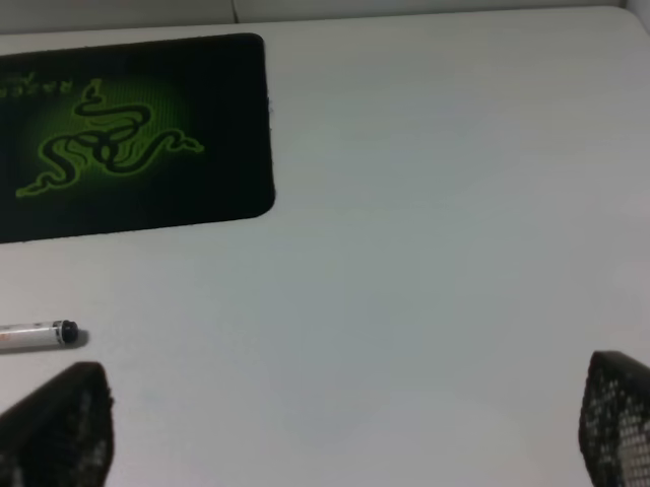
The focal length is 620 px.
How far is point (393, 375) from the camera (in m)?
0.398
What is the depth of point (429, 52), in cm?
60.6
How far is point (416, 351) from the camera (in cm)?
40.9
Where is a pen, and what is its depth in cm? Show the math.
Position in the image: (42, 335)
Endpoints: (38, 323), (40, 348)
Size in the image = sqrt((40 - 38)^2 + (348 - 323)^2) = 25 px
Real size: about 1.7 cm
Depth = focal length * real size / size in the image = 620 * 1.7 / 25 = 42.2 cm
